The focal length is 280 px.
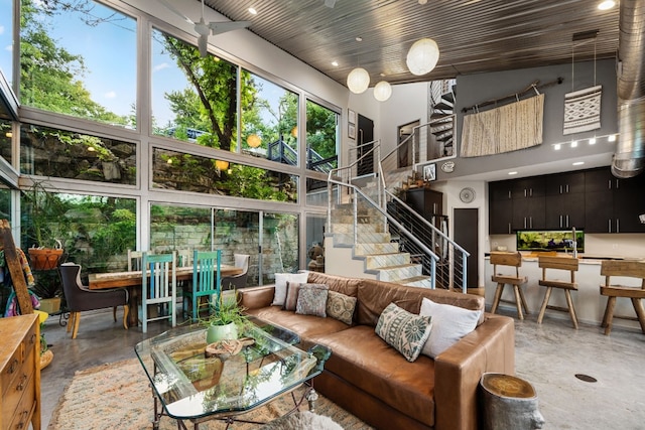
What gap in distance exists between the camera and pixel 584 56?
4512 mm

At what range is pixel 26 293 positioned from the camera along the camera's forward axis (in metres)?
2.45

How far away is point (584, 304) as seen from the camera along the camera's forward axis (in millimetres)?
4188

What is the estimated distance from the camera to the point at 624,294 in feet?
11.7

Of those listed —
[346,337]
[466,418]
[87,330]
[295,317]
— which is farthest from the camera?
[87,330]

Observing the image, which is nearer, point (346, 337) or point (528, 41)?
point (346, 337)

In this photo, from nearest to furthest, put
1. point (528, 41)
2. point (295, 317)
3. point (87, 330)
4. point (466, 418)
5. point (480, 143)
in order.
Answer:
point (466, 418) < point (295, 317) < point (87, 330) < point (528, 41) < point (480, 143)

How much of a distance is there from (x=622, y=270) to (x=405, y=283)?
2.70 metres

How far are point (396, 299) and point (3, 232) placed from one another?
3.45m

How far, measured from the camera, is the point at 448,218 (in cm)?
666

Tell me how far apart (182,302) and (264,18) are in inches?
207

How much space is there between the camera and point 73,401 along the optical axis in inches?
84.8

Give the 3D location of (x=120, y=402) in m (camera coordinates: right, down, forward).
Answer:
(-1.54, 1.43, 2.14)

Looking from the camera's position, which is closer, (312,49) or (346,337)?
(346,337)

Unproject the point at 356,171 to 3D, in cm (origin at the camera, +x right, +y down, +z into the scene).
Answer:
(98, -126, 816)

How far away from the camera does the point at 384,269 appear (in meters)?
4.21

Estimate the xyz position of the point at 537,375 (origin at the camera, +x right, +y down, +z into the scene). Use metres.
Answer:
(2.01, 1.50, 2.62)

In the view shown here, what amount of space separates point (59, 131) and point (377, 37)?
5235 mm

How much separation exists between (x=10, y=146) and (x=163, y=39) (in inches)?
107

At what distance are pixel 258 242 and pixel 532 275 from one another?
4.97 m

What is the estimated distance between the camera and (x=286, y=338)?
227 cm

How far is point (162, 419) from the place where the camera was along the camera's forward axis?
1.97 meters

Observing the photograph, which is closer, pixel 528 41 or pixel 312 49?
pixel 528 41
